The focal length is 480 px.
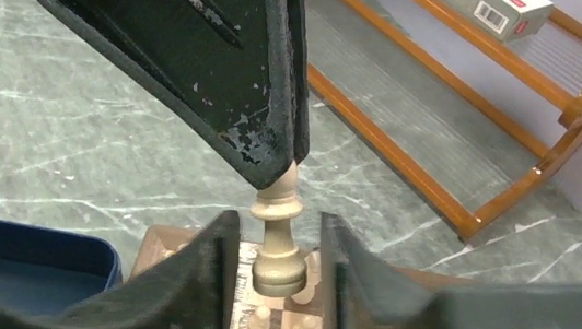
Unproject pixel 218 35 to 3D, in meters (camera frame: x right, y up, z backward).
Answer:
(-0.017, 0.031, -0.114)

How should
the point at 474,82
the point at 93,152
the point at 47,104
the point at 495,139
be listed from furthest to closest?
1. the point at 474,82
2. the point at 495,139
3. the point at 47,104
4. the point at 93,152

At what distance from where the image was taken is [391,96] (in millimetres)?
593

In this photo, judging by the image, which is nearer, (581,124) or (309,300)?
(309,300)

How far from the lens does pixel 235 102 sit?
0.389 feet

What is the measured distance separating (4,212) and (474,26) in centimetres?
43.7

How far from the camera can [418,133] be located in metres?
0.554

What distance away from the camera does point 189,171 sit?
459 mm

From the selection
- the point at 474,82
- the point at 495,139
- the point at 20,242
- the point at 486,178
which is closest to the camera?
the point at 20,242

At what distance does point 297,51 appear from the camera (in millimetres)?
124

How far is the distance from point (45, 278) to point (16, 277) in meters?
0.020

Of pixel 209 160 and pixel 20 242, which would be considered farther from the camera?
pixel 209 160

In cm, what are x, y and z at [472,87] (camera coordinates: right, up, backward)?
(24.0, 10.2, -62.5)

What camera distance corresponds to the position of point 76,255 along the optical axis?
0.344 meters

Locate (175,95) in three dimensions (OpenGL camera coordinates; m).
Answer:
(-0.029, 0.017, -0.119)

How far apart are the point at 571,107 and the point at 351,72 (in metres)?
0.292

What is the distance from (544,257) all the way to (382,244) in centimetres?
17.1

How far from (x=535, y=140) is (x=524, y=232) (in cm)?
13.0

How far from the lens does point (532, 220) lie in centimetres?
49.9

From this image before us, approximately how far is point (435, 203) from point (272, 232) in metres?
0.369

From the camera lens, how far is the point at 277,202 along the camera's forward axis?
0.420ft

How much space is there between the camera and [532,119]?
56.5 cm

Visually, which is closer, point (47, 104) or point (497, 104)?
point (47, 104)
